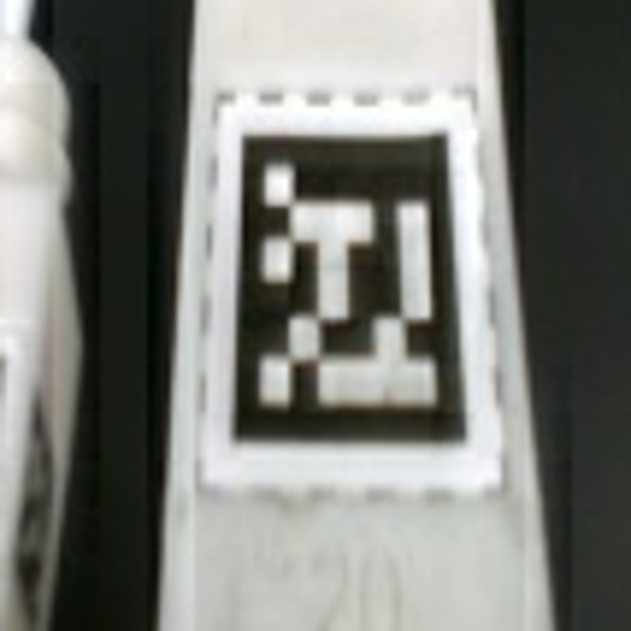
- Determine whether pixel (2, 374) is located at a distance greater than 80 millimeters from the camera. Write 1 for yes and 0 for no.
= 1
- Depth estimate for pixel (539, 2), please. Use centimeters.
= 23.5
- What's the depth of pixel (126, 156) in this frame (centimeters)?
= 21.2
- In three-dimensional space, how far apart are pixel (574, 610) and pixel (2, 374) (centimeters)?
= 10.9
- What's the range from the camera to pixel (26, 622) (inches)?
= 6.2
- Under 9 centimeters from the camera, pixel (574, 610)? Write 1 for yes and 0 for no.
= 0
